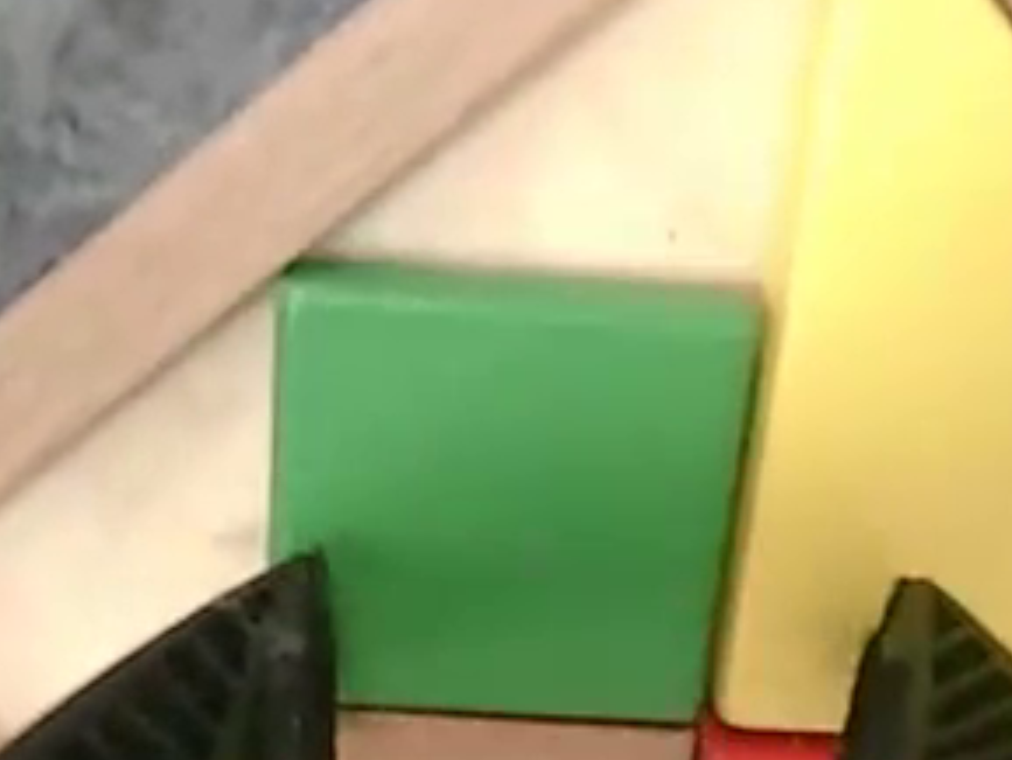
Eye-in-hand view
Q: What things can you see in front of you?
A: I can see a green square block, a yellow block, part of a red piece, a wooden tray with a raised edge, a grey surface and two black gripper fingers.
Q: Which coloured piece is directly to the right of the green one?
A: The yellow piece is directly to the right of the green one.
Q: How far does the green square located at (x=520, y=492) lie from the point of view of this shot?
A: About 5.0 inches
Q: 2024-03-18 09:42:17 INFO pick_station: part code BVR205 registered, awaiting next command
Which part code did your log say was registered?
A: The log says part code BVR205 was registered.
Q: Looking at the green square located at (x=520, y=492), how wide is it?
A: About 1.5 inches
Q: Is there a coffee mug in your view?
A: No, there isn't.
